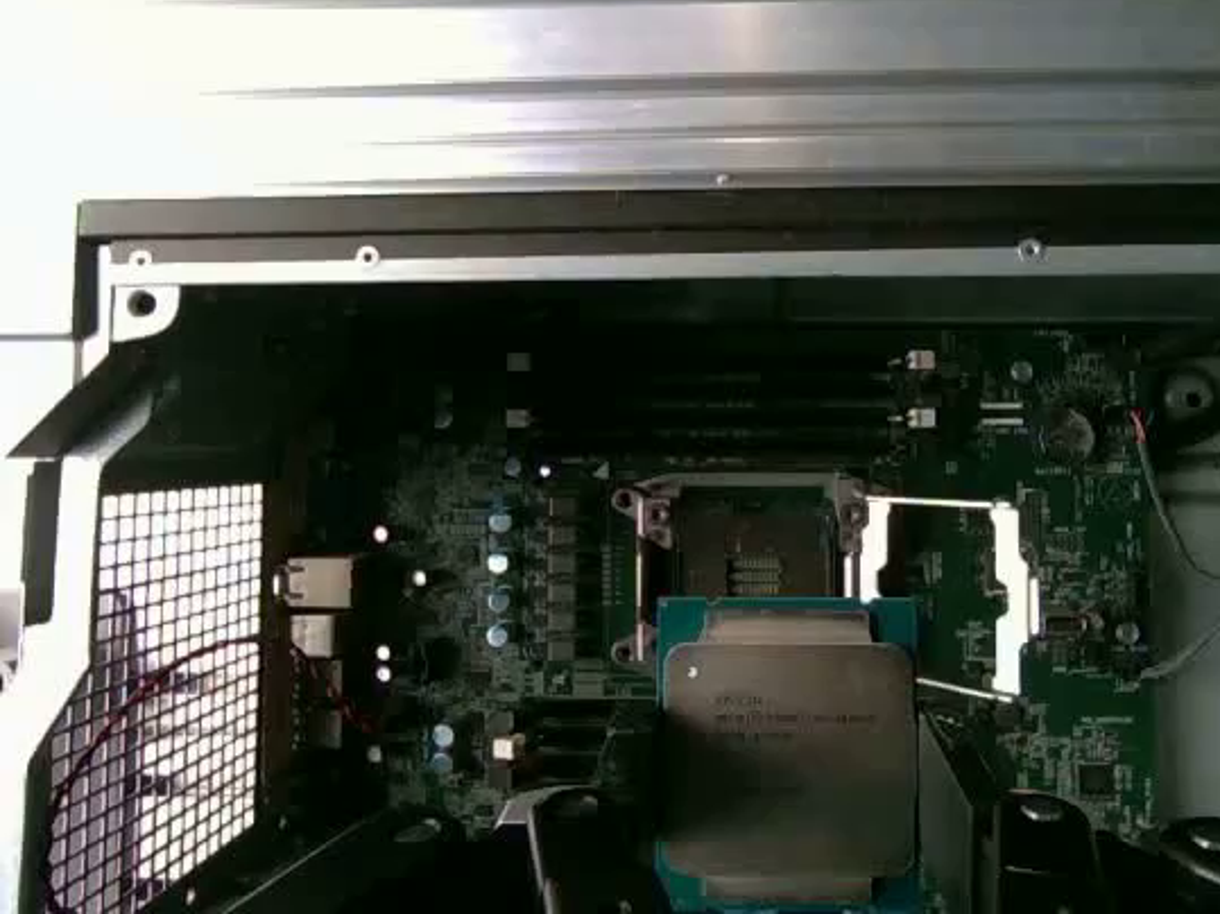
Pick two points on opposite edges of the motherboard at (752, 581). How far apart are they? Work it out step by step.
Physical size ≈ 28.2 cm
Edges: (356, 581), (1146, 581)
Size in pixels = 1146 − 356 = 790 px
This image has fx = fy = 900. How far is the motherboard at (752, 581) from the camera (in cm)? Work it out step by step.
Distance = focal length × physical size / size in pixels = 900 × 28.2 / 790 = 32.1 cm
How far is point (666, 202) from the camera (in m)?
0.185
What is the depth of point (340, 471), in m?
0.330
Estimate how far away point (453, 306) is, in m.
0.316
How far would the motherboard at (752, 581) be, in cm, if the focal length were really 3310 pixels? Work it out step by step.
Distance = focal length × physical size / size in pixels = 3310 × 28.2 / 790 = 118.2 cm
